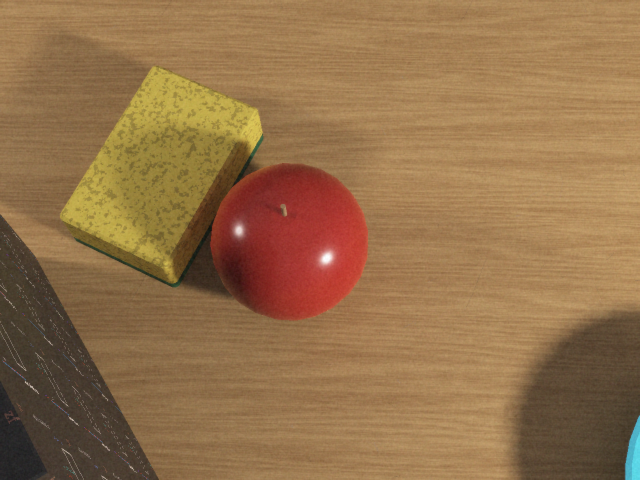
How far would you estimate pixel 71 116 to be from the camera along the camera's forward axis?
649 mm

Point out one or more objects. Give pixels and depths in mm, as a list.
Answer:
- sponge (163, 175): 594 mm

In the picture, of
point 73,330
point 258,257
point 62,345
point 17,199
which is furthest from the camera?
point 17,199

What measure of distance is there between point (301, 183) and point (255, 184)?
24 millimetres

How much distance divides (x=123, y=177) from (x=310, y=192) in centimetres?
11.4

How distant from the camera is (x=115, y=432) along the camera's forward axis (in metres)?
0.493

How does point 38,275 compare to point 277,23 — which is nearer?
point 38,275

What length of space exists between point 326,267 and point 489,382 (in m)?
0.114

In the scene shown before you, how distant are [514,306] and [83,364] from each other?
9.11 inches

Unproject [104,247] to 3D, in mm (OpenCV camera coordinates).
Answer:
(-118, 4, 598)

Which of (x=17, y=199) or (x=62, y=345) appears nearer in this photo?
(x=62, y=345)

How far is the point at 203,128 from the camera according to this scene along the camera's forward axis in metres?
0.603

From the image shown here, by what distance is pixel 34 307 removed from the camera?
46.6 centimetres

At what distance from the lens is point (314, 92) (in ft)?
2.125

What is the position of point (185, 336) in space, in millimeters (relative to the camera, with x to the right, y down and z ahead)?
(-74, 53, 597)

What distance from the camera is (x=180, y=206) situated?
587 millimetres

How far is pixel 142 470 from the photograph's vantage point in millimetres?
513

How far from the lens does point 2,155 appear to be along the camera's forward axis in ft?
2.104
